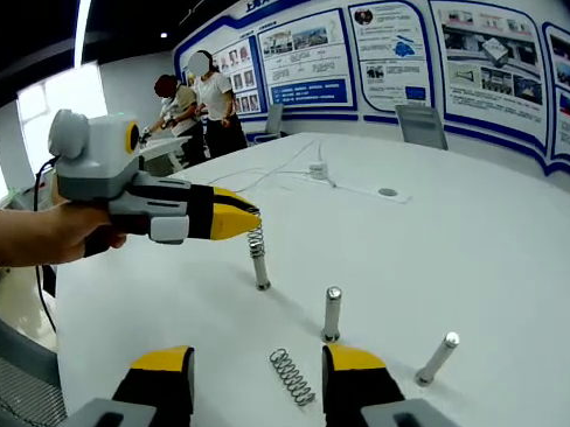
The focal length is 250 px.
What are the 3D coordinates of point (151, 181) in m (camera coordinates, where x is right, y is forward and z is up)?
(-0.127, 0.210, 0.033)

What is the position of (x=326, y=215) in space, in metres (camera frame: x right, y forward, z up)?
(0.070, 0.411, -0.002)

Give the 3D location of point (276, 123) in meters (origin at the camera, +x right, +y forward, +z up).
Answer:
(-0.084, 2.689, 1.040)

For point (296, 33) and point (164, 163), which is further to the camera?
point (164, 163)

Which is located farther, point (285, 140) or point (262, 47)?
point (262, 47)

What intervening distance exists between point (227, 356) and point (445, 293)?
237 millimetres

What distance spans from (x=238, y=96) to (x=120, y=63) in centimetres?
252.4

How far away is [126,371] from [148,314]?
0.081 m

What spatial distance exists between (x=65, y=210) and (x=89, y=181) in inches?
1.54

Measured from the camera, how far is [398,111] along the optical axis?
1206 mm

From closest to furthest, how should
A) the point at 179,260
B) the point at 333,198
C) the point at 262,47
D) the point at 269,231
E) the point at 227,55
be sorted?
the point at 179,260 < the point at 269,231 < the point at 333,198 < the point at 262,47 < the point at 227,55

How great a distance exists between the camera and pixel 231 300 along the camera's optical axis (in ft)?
0.829

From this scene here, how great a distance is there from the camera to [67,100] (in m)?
2.590

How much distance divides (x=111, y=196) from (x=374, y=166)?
63.0 cm

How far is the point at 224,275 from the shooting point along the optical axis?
0.293m

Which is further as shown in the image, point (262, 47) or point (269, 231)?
point (262, 47)

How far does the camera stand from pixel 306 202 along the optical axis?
0.468 metres

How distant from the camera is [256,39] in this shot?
8.142 ft

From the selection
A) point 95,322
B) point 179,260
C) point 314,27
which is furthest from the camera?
point 314,27

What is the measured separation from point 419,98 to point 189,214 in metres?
2.159

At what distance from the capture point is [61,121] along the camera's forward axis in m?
0.109

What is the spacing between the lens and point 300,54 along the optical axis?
224.2cm

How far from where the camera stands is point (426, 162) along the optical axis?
0.655 m
